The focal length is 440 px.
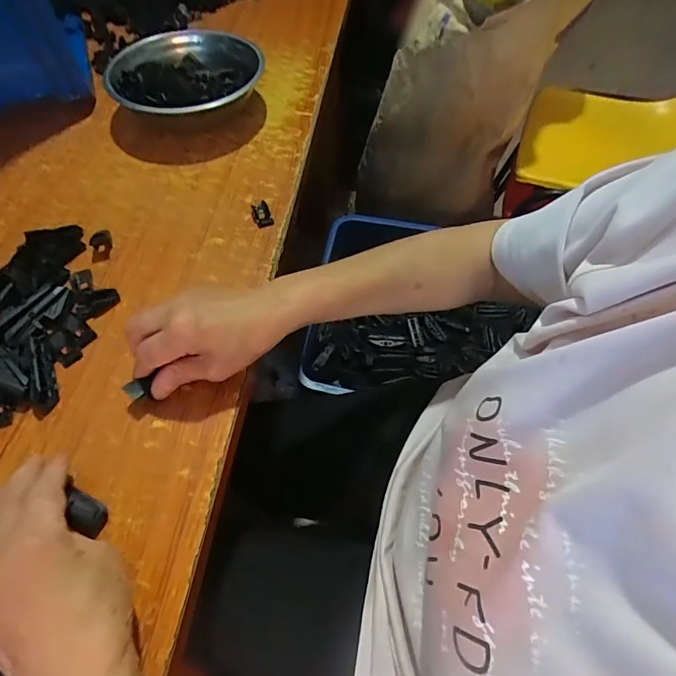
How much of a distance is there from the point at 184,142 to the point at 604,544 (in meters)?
0.591

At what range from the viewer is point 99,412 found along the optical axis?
1.196ft

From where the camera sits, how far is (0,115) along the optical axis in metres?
0.572

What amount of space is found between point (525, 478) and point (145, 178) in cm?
51.3

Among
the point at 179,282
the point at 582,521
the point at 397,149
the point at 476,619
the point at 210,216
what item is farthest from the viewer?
the point at 397,149

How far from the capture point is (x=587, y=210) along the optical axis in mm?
291

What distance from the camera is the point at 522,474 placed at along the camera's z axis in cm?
25.4

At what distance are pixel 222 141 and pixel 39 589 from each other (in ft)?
1.693

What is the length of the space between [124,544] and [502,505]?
260 mm

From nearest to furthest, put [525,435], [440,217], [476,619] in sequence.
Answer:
[476,619] → [525,435] → [440,217]

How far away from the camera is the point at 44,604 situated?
231 millimetres

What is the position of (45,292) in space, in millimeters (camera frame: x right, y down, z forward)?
(-278, -43, 405)

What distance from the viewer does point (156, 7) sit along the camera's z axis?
2.286 feet

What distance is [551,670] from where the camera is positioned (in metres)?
0.193

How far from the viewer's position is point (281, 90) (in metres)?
0.616

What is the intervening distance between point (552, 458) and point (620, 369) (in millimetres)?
60

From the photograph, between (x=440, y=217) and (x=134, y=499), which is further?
(x=440, y=217)

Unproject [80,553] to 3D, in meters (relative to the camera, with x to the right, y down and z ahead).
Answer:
(-0.152, 0.127, 0.254)

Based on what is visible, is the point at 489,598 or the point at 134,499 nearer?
the point at 489,598

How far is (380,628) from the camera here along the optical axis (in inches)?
14.26

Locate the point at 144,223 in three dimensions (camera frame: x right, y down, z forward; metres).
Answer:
(-0.221, -0.131, 0.489)

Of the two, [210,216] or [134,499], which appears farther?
[210,216]

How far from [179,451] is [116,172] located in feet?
1.230
